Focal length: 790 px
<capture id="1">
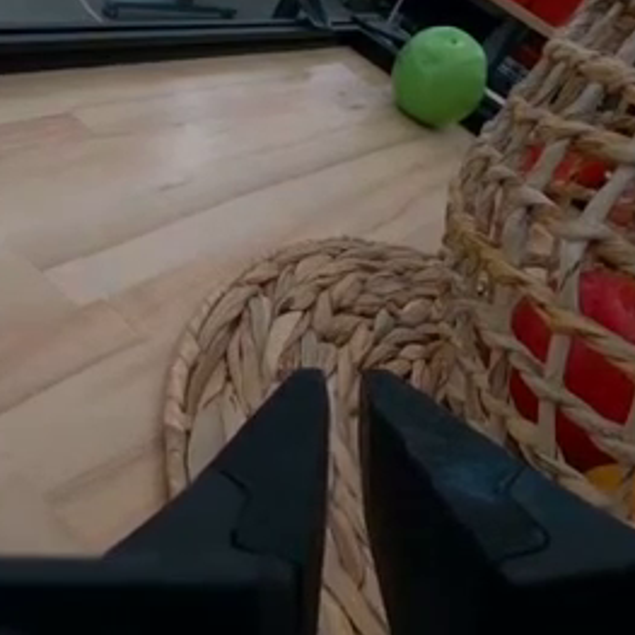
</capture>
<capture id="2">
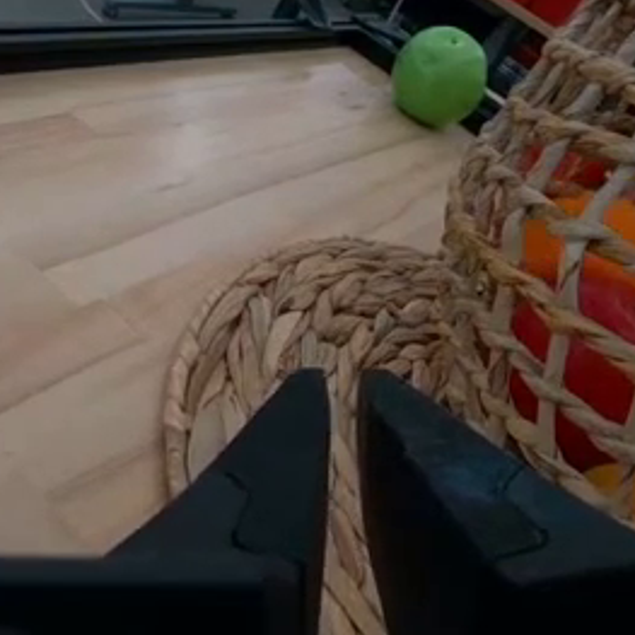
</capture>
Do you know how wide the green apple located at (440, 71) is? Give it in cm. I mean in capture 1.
8.0
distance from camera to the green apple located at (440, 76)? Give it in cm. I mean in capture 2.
66.1
